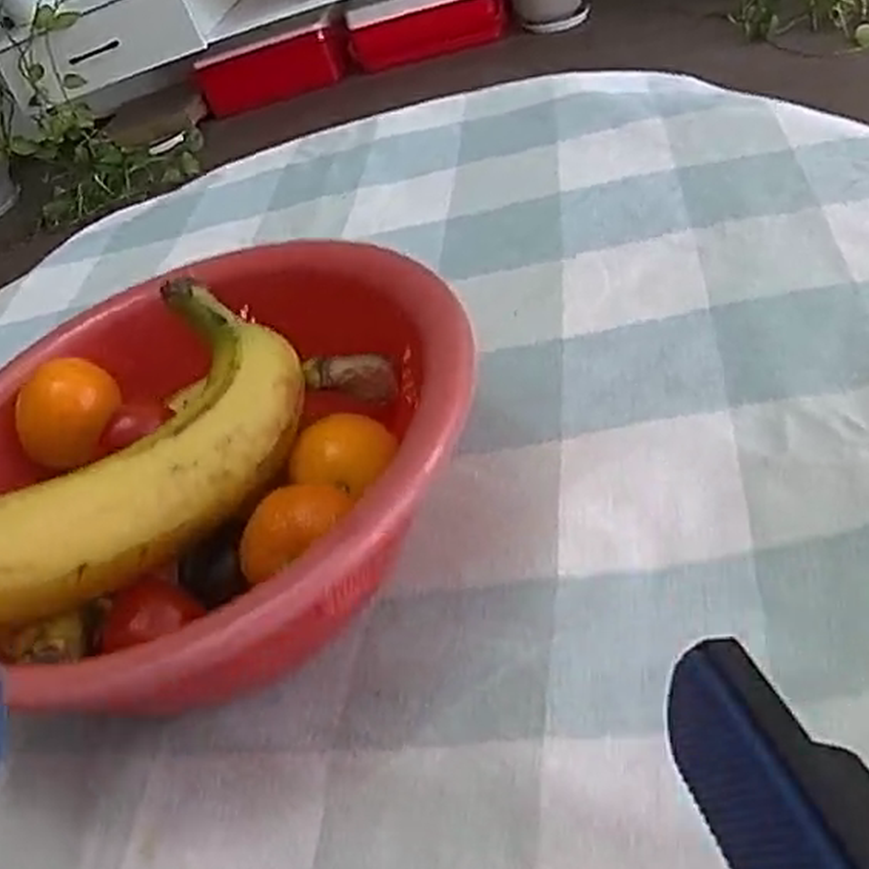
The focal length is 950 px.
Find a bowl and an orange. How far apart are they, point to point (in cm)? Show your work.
Bowl: pixel (325, 295), depth ≈ 31.5 cm
Orange: pixel (68, 399), depth ≈ 30.9 cm
Offset across the image ≈ 9.3 cm
Depth offset = 31.5 − 30.9 = 0.6 cm
Straight-line distance = √(offset across the image² + depth offset²) = √(9.3² + 0.6²) = 9.3 cm
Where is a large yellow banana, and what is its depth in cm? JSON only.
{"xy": [34, 552], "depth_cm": 22.6}
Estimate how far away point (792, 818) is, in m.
0.08
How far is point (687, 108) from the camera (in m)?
0.43
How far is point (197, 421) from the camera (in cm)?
25.9
